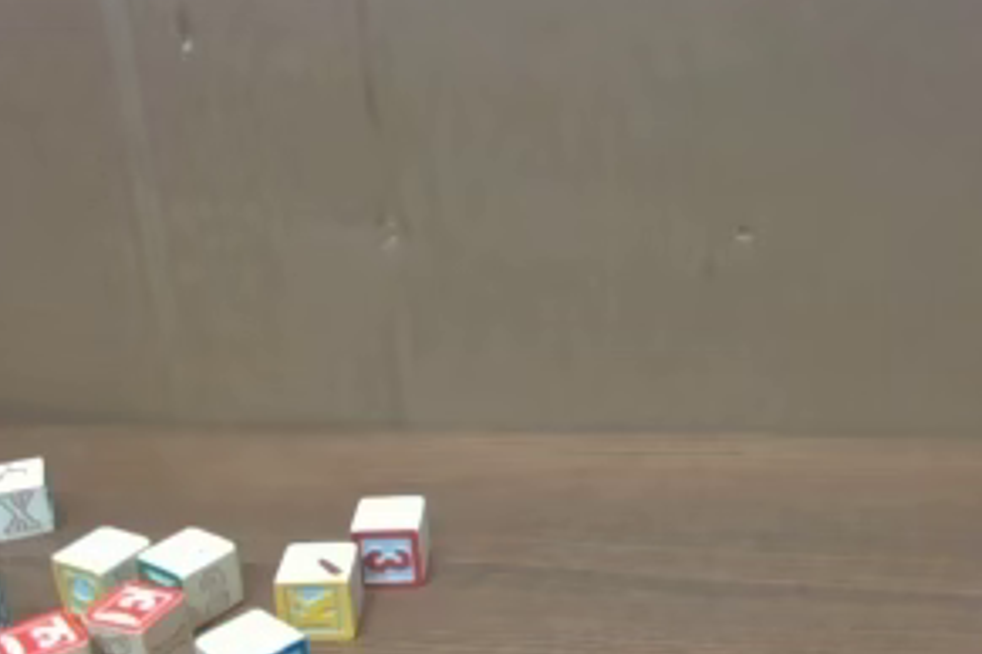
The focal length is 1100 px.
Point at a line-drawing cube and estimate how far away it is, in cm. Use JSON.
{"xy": [11, 480], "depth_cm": 54.1}
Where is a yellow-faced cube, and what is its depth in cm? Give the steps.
Position in the image: (318, 564)
Edges: (318, 544), (318, 638)
Apparent span = 638 - 544 = 94 px
Physical span: about 3.9 cm
Depth = focal length * physical span / apparent span = 1100 * 3.9 / 94 = 45.6 cm
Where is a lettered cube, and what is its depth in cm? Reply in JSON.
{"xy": [42, 648], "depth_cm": 40.4}
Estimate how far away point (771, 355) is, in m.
0.602
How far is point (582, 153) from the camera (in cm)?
57.0
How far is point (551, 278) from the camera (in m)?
0.601
